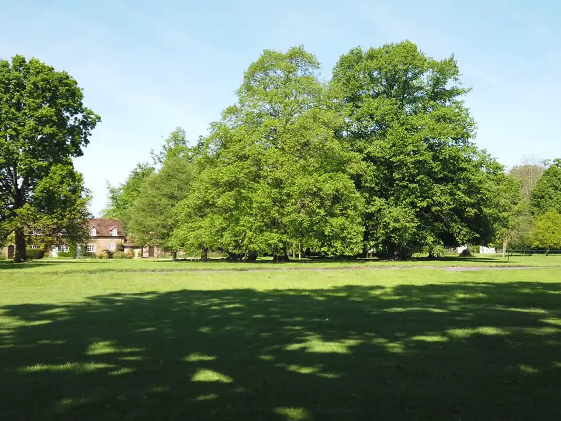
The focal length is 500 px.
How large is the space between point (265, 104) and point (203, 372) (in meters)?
41.5

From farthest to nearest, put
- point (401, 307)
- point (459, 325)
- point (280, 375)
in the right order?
point (401, 307) > point (459, 325) > point (280, 375)

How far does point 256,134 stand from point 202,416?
3957cm

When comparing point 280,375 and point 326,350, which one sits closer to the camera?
point 280,375

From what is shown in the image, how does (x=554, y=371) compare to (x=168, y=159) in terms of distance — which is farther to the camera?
(x=168, y=159)

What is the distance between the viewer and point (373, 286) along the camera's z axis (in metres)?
20.7

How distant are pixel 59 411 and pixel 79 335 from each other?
473 cm

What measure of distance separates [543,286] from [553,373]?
52.5 ft

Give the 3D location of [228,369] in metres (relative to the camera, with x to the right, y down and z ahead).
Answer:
(-0.69, 2.13, 6.74)

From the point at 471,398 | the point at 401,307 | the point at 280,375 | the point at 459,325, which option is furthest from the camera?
the point at 401,307

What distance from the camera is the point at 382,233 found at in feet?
145

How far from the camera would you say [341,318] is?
11.4 metres

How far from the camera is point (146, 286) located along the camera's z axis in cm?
2172

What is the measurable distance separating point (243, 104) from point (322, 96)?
24.5 ft

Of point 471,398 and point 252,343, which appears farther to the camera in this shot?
point 252,343

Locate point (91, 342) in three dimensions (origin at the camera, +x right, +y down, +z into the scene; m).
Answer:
(-3.27, 2.29, 8.88)

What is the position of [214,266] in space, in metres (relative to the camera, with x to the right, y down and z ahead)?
(-4.89, 4.19, 37.39)

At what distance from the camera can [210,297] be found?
655 inches

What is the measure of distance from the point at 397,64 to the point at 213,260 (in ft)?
90.9

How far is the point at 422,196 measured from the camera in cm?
4491

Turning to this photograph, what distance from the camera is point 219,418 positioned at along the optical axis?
4840 mm

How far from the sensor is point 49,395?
18.7ft

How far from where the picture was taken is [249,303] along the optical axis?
1489cm
